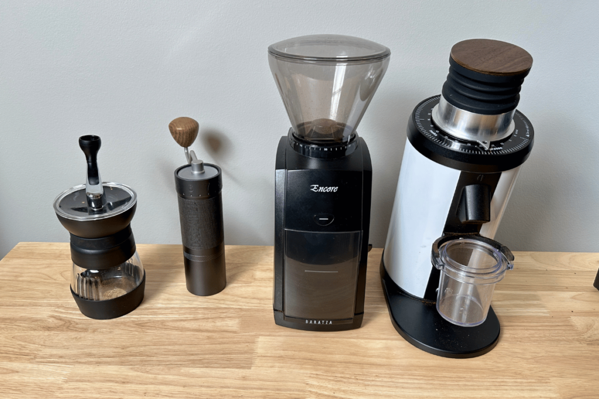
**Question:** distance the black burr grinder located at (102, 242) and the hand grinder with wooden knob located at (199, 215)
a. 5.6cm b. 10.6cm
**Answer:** b. 10.6cm

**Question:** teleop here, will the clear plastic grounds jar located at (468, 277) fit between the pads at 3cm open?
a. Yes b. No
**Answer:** b. No

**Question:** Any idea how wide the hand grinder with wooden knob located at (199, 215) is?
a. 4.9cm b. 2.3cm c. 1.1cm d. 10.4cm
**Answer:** a. 4.9cm

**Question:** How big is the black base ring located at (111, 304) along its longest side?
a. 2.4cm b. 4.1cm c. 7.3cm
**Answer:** c. 7.3cm

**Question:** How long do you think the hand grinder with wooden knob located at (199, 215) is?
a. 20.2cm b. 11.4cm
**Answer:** a. 20.2cm

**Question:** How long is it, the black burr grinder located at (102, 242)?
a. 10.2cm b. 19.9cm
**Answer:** b. 19.9cm

